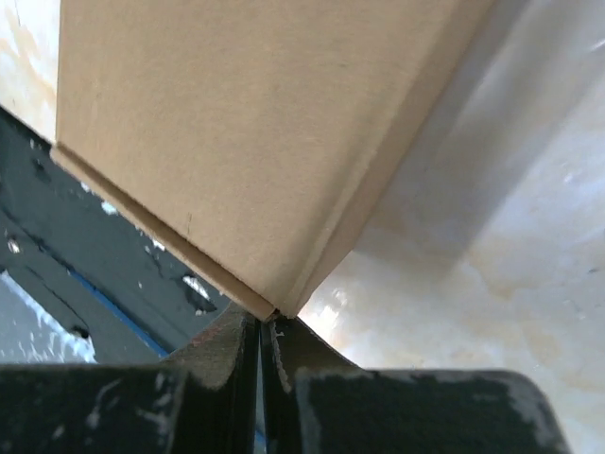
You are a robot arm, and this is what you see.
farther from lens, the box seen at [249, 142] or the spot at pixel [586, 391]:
spot at pixel [586, 391]
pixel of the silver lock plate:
silver lock plate not found
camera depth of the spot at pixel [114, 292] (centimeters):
22
